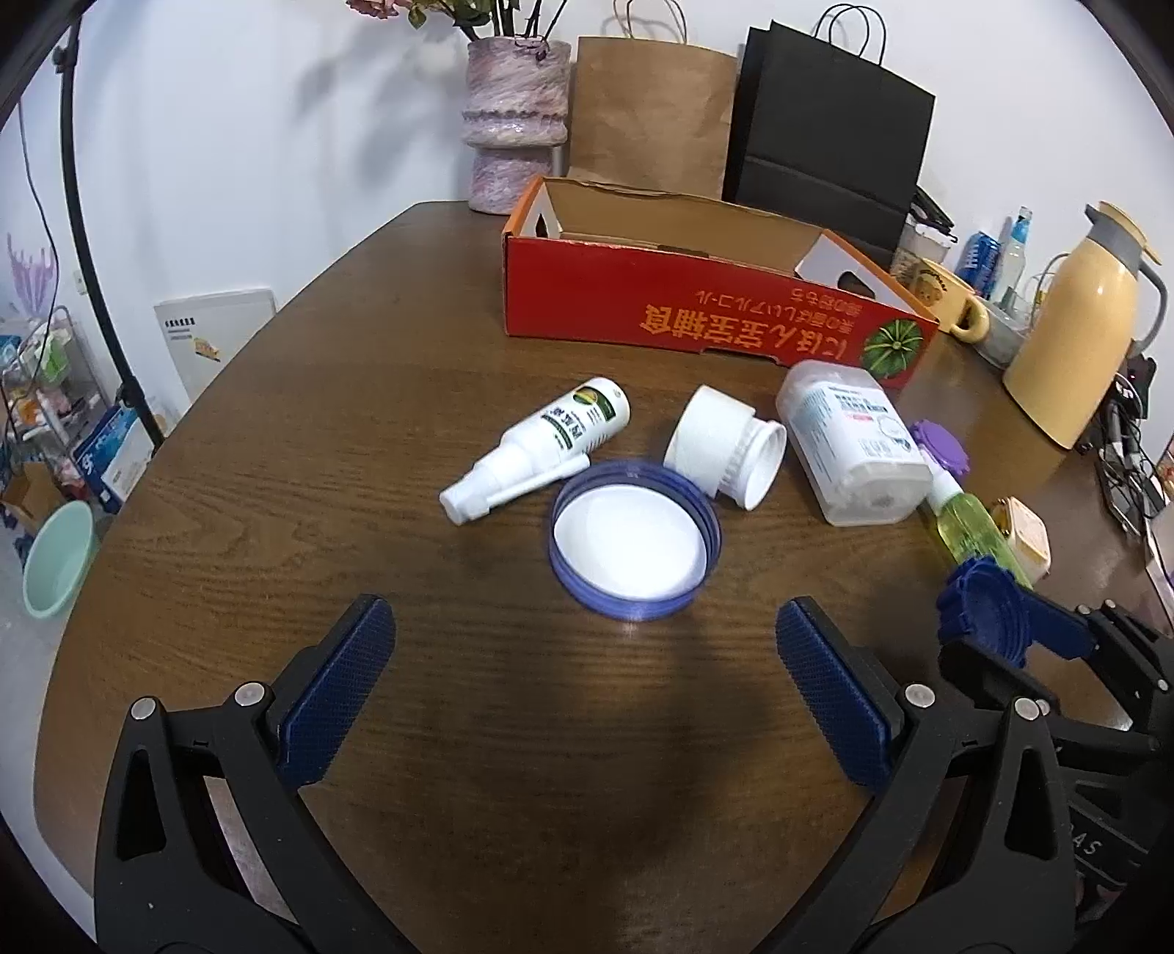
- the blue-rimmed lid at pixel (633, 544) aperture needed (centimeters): 7
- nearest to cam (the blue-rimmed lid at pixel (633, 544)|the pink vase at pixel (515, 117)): blue-rimmed lid
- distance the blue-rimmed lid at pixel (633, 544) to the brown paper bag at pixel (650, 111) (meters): 0.53
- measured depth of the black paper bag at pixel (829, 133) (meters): 0.38
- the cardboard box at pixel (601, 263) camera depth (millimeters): 242
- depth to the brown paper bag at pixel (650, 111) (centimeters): 43
